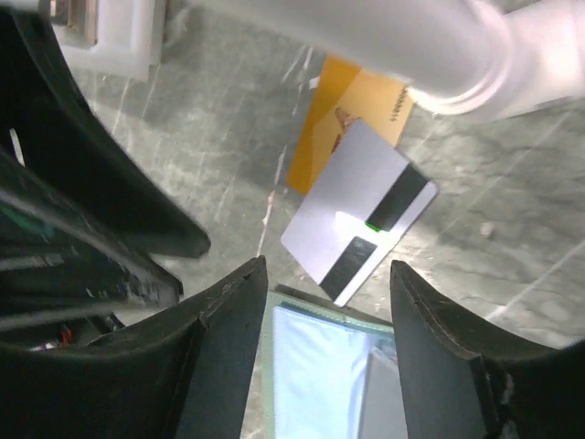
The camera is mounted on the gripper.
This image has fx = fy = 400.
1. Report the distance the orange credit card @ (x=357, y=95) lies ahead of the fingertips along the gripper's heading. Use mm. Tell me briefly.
86 millimetres more.
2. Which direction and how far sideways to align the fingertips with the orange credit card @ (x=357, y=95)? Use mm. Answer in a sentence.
I'd say 13 millimetres to the right.
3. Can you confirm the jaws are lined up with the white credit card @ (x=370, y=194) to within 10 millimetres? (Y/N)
N.
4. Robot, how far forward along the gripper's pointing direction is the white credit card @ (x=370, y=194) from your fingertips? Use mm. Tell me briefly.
52 millimetres or so.
